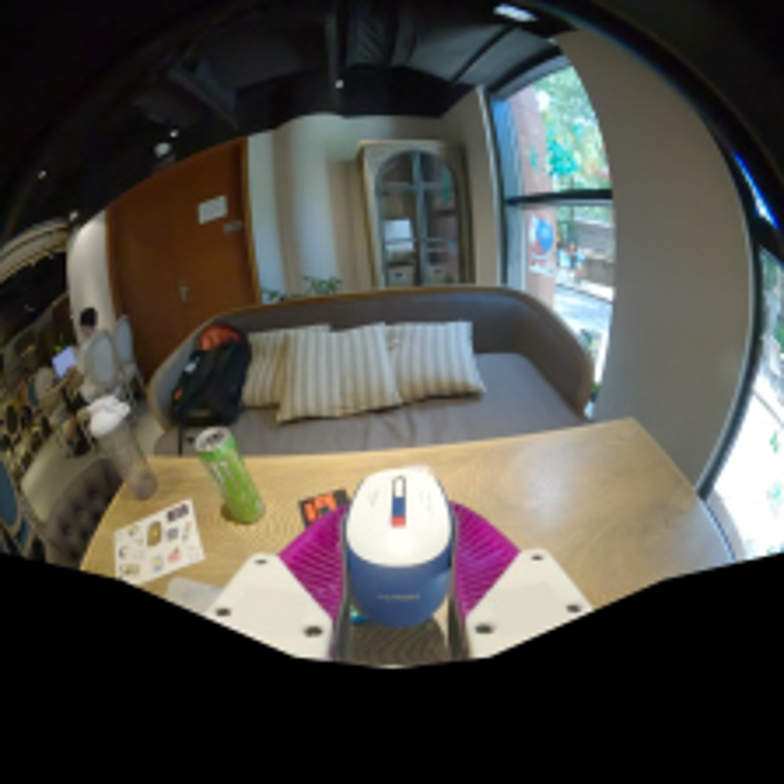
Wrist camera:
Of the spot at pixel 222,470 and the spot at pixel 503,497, the spot at pixel 503,497 is lower.
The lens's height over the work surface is 36.5 cm.
